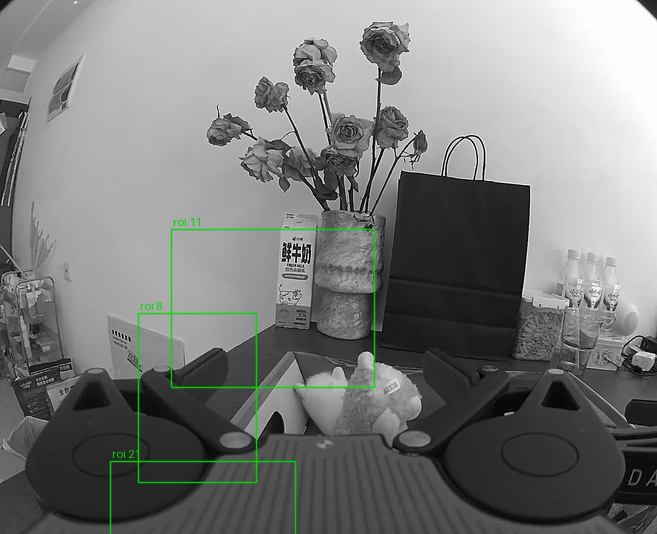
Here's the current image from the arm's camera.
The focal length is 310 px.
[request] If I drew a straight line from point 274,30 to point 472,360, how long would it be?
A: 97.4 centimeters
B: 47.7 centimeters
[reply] A
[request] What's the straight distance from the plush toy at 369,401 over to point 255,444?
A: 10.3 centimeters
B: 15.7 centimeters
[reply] B
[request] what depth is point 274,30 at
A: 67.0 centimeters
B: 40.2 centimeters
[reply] A
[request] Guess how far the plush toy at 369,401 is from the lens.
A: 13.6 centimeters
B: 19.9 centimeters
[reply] B
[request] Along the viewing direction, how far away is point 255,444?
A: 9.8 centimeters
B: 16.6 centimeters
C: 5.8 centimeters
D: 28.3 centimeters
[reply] C
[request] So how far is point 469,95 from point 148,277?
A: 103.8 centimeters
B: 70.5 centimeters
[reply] A
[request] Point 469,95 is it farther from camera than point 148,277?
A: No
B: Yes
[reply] A
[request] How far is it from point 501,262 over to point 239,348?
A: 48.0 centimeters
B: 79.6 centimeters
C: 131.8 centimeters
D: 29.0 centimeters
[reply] A
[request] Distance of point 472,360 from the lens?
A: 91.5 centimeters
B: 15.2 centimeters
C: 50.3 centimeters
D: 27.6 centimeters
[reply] C
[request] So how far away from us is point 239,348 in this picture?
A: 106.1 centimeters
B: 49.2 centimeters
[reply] B
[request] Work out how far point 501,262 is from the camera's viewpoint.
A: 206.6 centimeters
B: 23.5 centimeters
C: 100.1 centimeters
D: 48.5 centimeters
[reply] D
